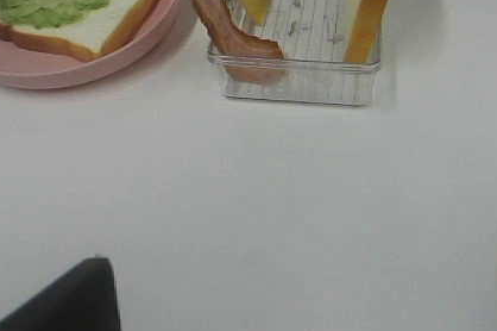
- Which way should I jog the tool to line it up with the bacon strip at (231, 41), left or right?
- left
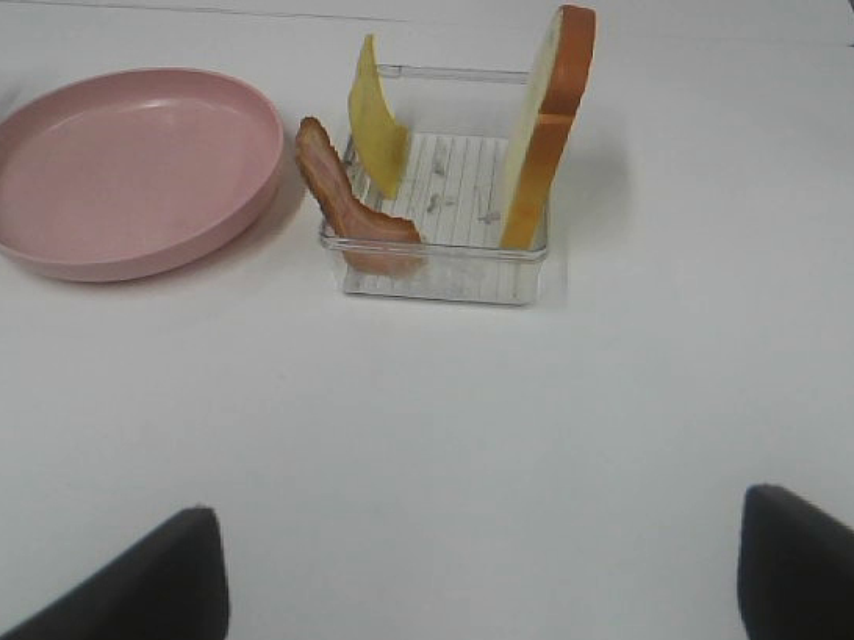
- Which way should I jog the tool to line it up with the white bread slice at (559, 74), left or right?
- right
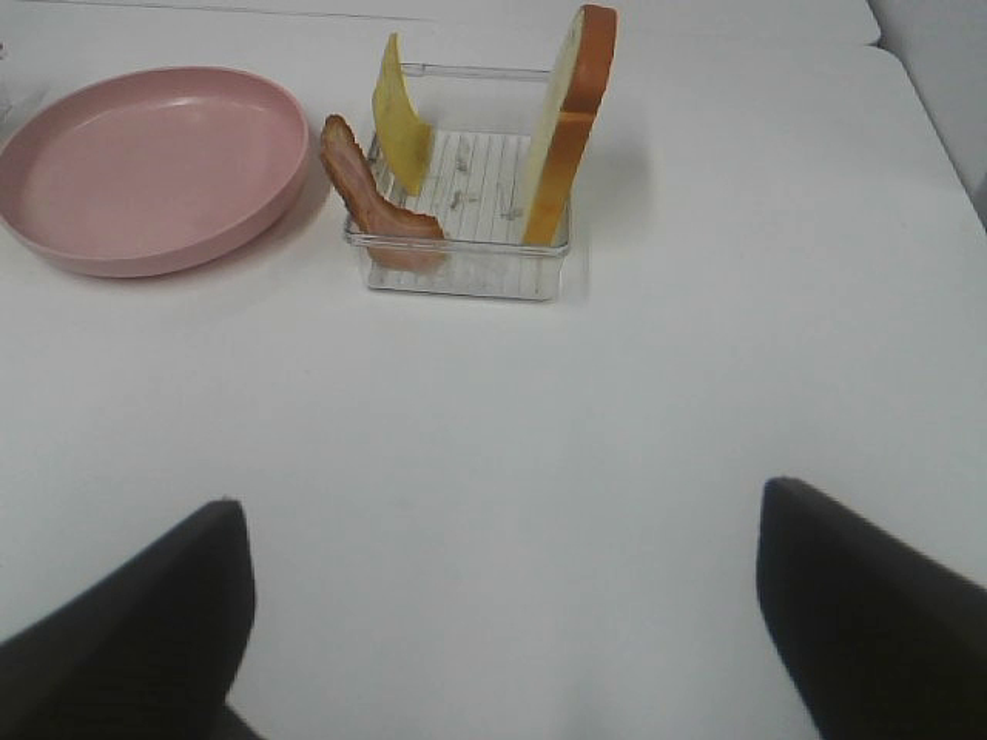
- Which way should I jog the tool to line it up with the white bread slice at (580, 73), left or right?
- right
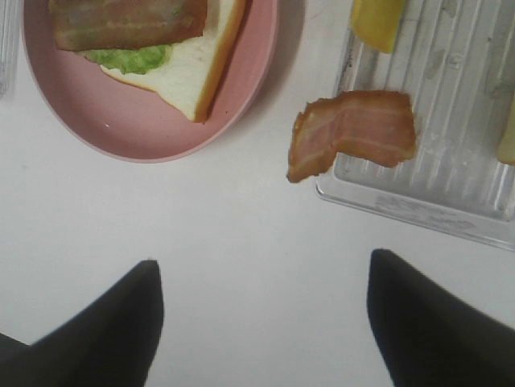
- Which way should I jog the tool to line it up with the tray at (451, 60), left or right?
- right
